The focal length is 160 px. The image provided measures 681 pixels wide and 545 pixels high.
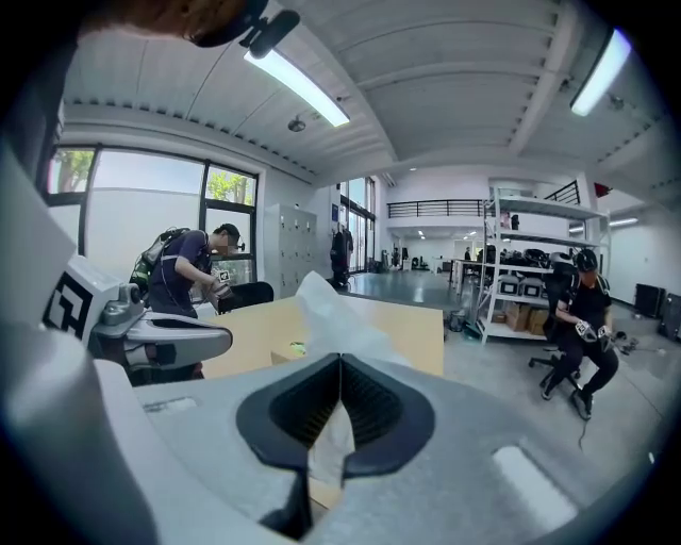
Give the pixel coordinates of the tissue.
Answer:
(329, 309)

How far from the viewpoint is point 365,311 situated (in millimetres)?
926

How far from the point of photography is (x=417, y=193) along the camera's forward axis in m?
4.266

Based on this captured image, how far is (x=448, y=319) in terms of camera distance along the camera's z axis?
2.069 metres

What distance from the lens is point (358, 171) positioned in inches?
102.25

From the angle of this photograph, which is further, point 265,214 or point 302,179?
point 302,179

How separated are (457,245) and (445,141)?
3.358m

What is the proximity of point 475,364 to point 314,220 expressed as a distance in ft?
10.215

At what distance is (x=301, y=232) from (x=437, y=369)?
8.507 feet

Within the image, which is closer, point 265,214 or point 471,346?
point 471,346

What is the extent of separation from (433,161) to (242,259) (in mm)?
3426

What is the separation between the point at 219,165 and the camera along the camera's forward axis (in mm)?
1792

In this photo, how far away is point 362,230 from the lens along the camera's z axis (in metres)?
5.097

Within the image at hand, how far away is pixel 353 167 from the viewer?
2.621 m

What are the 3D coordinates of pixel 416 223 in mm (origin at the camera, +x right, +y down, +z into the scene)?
(2230, -1522, 4444)

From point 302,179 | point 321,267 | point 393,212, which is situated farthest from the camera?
point 393,212

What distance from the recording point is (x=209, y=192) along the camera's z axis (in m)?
1.782

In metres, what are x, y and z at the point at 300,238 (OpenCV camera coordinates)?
(-0.695, -0.580, 2.595)
